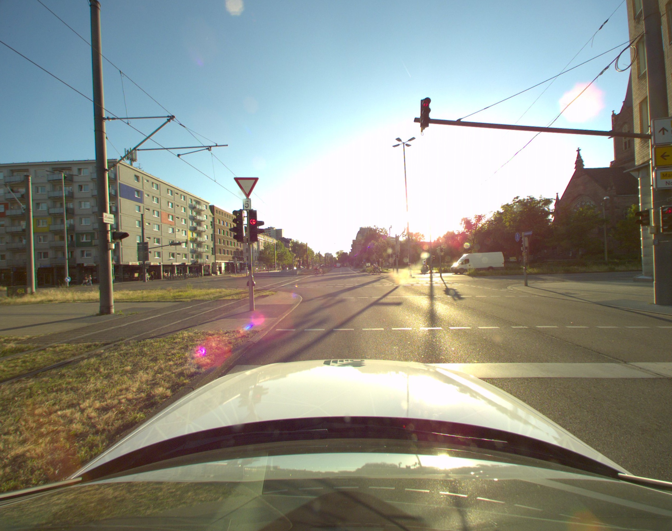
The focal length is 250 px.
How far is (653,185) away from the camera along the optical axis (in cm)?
796

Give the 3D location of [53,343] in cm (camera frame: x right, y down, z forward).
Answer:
(-642, 176, 562)

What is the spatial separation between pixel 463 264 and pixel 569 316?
1142 inches

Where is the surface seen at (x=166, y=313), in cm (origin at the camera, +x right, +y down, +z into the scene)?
(-644, 181, 929)

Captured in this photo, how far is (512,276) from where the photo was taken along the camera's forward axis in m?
24.5

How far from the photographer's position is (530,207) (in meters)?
39.1

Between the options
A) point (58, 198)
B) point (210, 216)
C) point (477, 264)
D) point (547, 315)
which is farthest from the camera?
point (210, 216)

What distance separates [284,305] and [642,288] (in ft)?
53.4

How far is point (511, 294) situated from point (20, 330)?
17.8m

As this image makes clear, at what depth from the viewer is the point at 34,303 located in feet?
40.5

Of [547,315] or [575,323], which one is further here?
[547,315]

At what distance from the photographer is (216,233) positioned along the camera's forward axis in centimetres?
7611

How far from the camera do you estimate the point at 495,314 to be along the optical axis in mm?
7400

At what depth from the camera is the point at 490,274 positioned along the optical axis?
26.2 metres

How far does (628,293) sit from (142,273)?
185 ft

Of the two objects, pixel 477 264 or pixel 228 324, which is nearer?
pixel 228 324

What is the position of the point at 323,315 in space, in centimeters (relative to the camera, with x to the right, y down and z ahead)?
(-54, 156, 776)

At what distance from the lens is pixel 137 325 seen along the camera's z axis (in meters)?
7.31

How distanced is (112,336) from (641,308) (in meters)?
15.3

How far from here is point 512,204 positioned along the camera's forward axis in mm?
44050

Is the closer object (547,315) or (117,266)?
(547,315)

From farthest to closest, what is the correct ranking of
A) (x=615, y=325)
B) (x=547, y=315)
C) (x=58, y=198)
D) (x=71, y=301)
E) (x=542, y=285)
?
(x=58, y=198) → (x=542, y=285) → (x=71, y=301) → (x=547, y=315) → (x=615, y=325)

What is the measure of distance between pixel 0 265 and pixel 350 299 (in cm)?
6739
